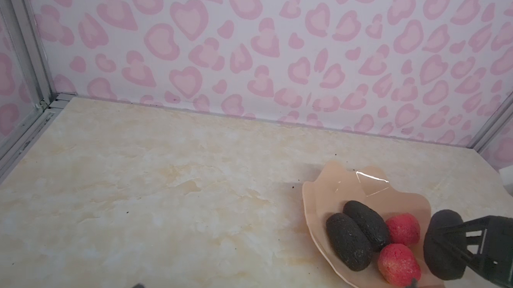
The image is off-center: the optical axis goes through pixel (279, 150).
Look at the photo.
Question: Tell me the x, y and z of the grape-side avocado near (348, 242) as seen from the camera, in inches, with x right, y down, z forward.
Answer: (4.5, 4.9, 15.1)

